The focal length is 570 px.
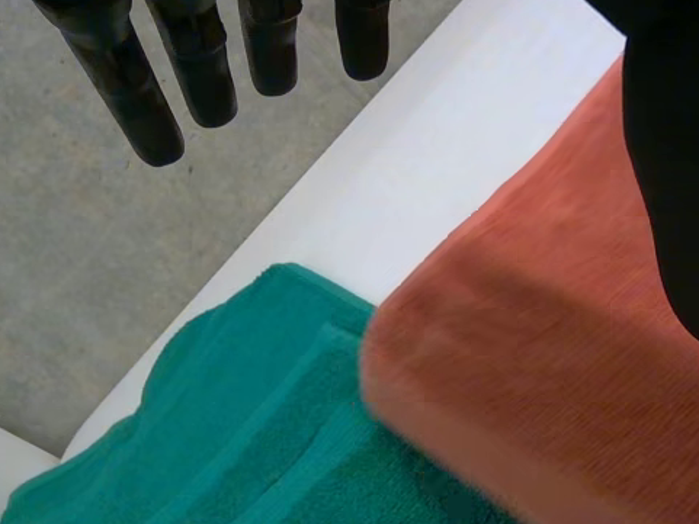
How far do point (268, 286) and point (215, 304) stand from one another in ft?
0.554

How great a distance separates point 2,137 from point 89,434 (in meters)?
0.325

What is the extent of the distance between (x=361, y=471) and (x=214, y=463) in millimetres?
131

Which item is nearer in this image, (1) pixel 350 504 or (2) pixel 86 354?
(1) pixel 350 504

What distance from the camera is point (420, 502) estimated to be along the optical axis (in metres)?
0.205

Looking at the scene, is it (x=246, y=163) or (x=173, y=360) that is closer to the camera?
(x=173, y=360)

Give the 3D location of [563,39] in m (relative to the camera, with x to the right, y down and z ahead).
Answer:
(0.150, -0.156, 0.398)

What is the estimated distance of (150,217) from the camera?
658mm

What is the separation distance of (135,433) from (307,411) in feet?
0.790

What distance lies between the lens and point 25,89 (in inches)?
23.40

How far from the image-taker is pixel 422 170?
42.4 cm

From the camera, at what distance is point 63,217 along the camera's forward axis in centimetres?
62.9

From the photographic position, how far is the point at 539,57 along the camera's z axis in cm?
40.9

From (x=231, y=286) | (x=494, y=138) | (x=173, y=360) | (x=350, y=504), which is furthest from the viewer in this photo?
(x=231, y=286)

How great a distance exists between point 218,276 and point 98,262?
13.1 cm

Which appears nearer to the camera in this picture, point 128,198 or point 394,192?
point 394,192

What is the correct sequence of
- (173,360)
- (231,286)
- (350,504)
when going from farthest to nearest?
(231,286)
(173,360)
(350,504)

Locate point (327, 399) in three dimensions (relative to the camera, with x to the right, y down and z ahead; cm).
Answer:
(-1.1, 7.1, 28.9)

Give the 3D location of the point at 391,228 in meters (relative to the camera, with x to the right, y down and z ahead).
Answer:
(0.029, -0.023, 0.395)

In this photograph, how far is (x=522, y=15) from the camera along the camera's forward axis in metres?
0.501

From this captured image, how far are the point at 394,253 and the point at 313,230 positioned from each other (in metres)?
0.168

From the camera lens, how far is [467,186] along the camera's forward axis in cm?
35.5

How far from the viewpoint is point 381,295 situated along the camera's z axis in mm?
341
